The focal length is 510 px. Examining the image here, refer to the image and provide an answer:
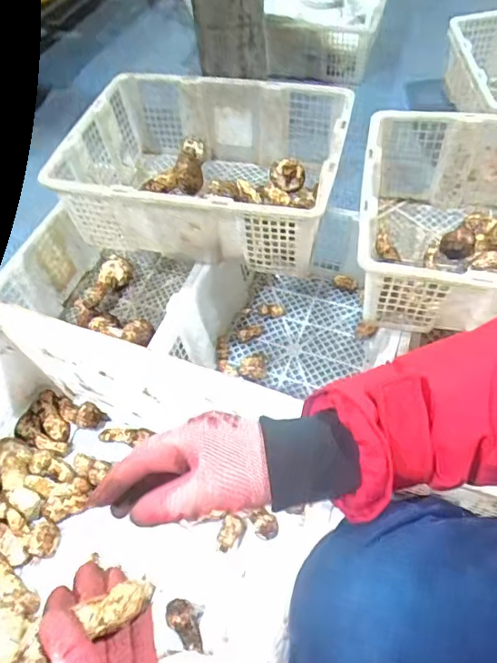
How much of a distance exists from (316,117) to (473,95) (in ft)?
1.609

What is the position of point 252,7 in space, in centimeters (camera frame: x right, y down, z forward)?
(0.8, -66.4, 104.0)

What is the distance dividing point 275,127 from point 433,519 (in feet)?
2.698

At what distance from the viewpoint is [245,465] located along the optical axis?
0.325 metres

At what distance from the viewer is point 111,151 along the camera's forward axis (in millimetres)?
1001

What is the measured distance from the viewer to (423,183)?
894 mm

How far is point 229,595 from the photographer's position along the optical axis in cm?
65.8

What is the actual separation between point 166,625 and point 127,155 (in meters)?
0.852

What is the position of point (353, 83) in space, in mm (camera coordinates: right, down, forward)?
(298, -706, 1441)

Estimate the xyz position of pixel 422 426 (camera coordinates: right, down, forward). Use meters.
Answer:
(0.114, 0.062, 0.332)

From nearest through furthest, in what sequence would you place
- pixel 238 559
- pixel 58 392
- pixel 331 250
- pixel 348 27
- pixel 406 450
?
pixel 406 450, pixel 238 559, pixel 58 392, pixel 331 250, pixel 348 27

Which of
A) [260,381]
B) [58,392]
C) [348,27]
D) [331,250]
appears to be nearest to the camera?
[58,392]

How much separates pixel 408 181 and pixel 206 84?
421mm

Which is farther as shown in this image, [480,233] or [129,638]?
[480,233]

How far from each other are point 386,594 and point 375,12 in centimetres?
155.6

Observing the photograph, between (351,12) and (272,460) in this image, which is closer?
(272,460)

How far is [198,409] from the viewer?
0.652 m

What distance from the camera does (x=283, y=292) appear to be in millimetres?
1041

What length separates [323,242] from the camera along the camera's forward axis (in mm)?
1021

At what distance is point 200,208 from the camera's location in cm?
76.9

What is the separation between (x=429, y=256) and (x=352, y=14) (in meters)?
0.943

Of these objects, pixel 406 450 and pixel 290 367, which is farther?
pixel 290 367

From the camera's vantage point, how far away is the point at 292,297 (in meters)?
1.034
